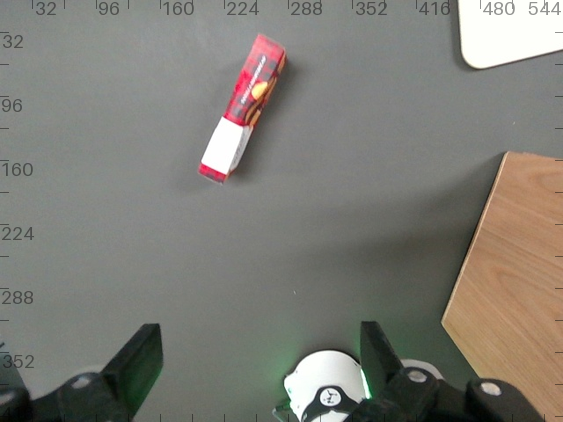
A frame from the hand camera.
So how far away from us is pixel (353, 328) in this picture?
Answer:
About 691 mm
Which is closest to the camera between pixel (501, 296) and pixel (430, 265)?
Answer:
Pixel (501, 296)
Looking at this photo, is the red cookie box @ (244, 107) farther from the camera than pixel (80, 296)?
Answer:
No
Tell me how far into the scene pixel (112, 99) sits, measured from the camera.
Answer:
About 567 mm
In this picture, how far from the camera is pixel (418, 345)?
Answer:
About 701 mm
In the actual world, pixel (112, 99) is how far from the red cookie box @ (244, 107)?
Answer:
About 254 mm
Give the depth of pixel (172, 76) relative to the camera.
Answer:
About 555 mm
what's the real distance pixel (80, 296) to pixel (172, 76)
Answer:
About 468 mm
